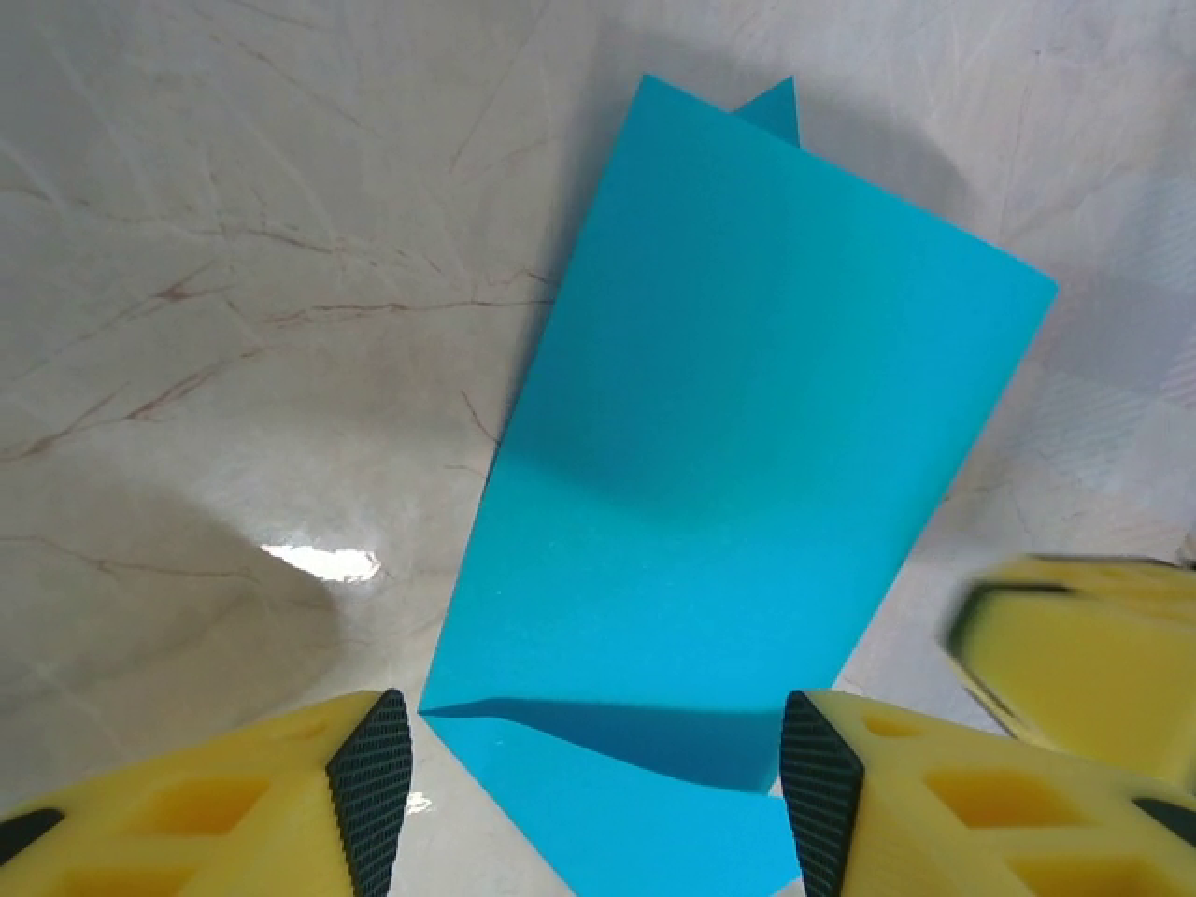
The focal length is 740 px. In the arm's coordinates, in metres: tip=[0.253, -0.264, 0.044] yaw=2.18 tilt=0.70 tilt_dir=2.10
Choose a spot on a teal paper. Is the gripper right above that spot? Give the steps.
Teal paper: pixel (778, 354)
Spot straight below the gripper: (483, 623)
Error right in the picture ≈ 0.052 m
Error up in the picture ≈ 0.032 m
Picture right, in the arm's axes = (cos(yaw), sin(yaw)) = (cos(2.18), sin(2.18)) = (-0.572, 0.820)
Picture up, in the arm's axes = (-sin(yaw), cos(yaw)) = (-0.820, -0.572)
Move = error right * picture right + error up * picture up = 0.052 * (-0.572, 0.820) + 0.032 * (-0.820, -0.572) = (-0.056, 0.024) m
Goal = tip + move = (0.253, -0.264) + (-0.056, 0.024) = (0.197, -0.240) m
Length of the move = sqrt((-0.056)^2 + 0.024^2) = 0.061 m
Lined up (within 0.02 m)? 0.061 >= 0.02, so no
